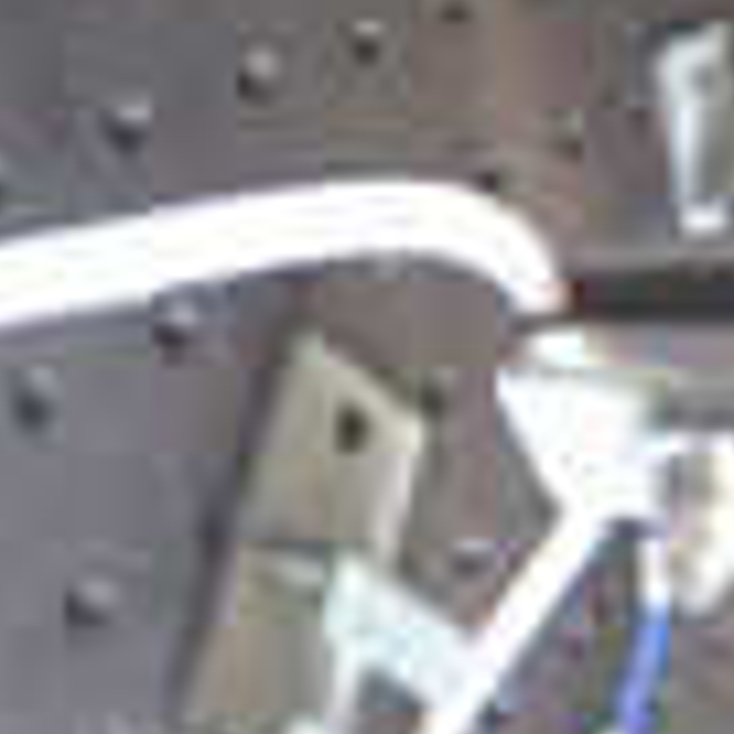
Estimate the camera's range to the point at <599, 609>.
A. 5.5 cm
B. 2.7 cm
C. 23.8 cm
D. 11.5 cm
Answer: C.
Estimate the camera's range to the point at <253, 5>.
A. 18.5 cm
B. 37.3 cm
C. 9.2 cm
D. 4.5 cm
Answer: A.
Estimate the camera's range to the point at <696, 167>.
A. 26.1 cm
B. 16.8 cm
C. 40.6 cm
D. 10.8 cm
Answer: A.
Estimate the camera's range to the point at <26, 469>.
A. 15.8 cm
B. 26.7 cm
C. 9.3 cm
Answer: A.
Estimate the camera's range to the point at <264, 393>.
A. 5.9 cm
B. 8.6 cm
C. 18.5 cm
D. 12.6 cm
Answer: C.
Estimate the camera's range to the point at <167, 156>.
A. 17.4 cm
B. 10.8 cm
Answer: A.
